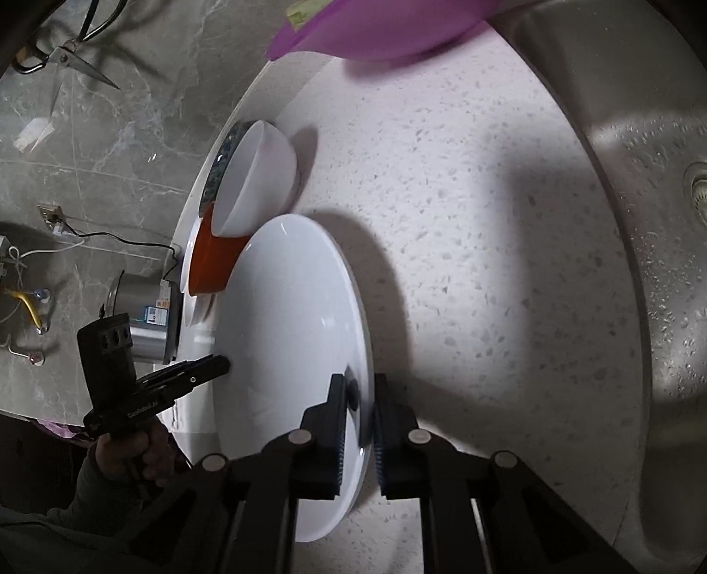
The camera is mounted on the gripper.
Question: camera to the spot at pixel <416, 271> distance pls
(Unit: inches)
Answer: Roughly 4.9 inches from the viewpoint.

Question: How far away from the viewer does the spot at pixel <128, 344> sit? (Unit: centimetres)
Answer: 21.0 centimetres, roughly.

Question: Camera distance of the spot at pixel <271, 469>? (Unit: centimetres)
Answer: Approximately 5.9 centimetres.

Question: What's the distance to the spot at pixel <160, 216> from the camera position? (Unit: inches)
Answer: Estimated at 21.9 inches.

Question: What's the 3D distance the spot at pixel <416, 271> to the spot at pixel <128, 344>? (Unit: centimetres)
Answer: It comes to 27.3 centimetres.

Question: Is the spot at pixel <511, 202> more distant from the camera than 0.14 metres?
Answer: no

